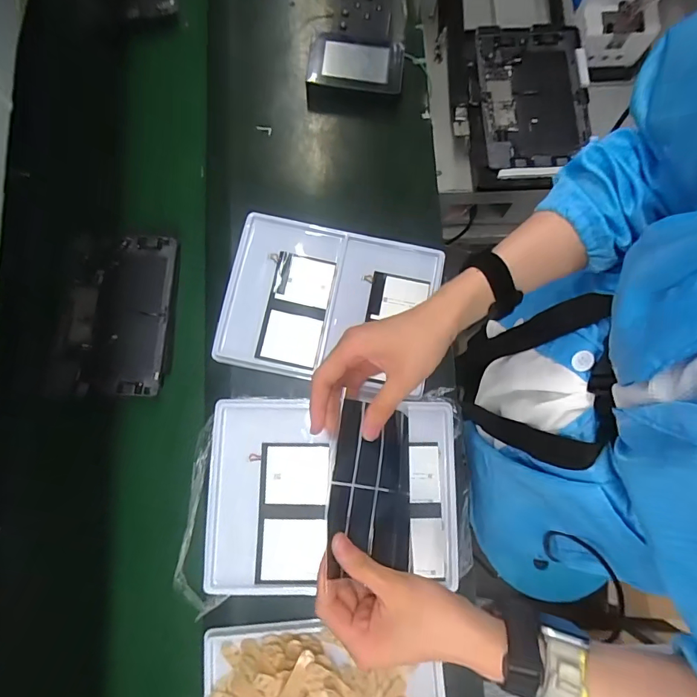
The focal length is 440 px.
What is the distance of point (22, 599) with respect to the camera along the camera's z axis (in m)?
0.582

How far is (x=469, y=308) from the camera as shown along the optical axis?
1.226ft

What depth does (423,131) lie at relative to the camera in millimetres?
811

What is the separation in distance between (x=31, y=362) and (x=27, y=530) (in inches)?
9.77

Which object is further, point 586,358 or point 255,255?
point 255,255

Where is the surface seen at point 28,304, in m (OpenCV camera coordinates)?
(-0.493, -0.068, 0.674)

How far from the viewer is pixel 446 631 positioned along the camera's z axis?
0.313 meters

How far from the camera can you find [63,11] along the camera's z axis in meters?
0.736

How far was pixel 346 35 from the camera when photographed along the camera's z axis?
78.9 centimetres

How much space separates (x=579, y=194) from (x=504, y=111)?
1.502 feet

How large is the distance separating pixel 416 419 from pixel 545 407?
0.210m

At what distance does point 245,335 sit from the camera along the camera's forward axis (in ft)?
2.190

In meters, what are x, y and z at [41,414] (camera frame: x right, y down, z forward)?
(-0.482, 0.103, 0.687)

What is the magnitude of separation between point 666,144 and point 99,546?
83.7 centimetres

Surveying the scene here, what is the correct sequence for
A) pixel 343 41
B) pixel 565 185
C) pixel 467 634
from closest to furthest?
1. pixel 467 634
2. pixel 565 185
3. pixel 343 41

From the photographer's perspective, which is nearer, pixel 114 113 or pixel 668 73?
pixel 668 73

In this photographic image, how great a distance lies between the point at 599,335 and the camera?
0.400m

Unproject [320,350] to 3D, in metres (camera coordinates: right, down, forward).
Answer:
(-0.044, 0.002, 0.691)

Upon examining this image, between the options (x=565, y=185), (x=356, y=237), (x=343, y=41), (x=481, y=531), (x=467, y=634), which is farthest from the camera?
(x=343, y=41)

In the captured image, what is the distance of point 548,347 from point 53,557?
722mm

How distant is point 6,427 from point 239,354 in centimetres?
36.5

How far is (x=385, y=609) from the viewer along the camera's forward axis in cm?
32.3

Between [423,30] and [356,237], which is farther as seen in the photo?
[423,30]
